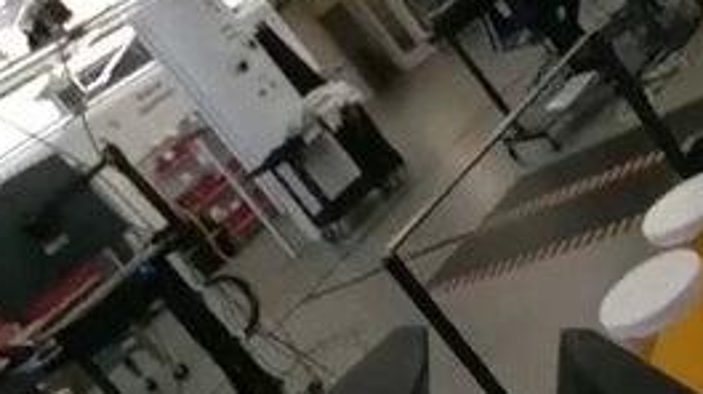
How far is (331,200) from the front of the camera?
165.88 inches

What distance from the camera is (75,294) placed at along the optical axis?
2.955 m

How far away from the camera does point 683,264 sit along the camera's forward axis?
1.192ft

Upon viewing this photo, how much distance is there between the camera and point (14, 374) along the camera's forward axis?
2745 mm

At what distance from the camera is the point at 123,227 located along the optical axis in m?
3.132

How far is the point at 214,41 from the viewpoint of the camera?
3.825 m
